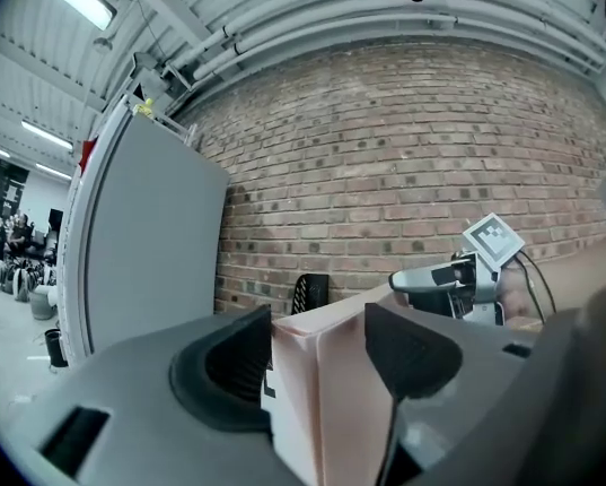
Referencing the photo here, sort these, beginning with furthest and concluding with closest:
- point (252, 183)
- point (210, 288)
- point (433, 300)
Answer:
point (252, 183) > point (210, 288) > point (433, 300)

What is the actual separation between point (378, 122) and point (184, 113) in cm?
194.2

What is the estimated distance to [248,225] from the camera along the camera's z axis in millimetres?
757

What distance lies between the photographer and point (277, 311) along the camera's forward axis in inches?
26.08

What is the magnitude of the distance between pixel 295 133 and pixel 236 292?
2.590ft

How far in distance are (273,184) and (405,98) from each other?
2.392 feet

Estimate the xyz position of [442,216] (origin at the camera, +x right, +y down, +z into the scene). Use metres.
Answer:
(0.469, -0.079, 0.463)

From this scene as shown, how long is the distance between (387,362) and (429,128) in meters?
0.805

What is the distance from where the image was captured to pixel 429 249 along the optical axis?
1.566 feet

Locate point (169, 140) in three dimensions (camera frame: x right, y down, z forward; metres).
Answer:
(-0.479, -0.344, 0.456)

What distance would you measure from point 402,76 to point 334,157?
1.983 ft

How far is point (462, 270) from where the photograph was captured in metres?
0.159

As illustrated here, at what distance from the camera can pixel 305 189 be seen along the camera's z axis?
26.28 inches

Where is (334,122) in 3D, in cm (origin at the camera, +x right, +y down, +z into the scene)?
(13.7, -54.0, 64.6)

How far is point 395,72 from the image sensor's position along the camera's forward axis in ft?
1.777

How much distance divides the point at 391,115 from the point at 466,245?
0.683 metres

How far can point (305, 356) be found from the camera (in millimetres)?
86

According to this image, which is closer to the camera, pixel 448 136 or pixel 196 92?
pixel 448 136

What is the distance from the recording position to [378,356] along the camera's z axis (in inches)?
3.08

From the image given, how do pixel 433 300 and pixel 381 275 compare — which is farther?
pixel 381 275

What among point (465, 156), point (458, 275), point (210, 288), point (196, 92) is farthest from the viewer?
point (196, 92)

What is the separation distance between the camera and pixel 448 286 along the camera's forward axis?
15.8 cm

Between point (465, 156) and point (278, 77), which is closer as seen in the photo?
point (465, 156)
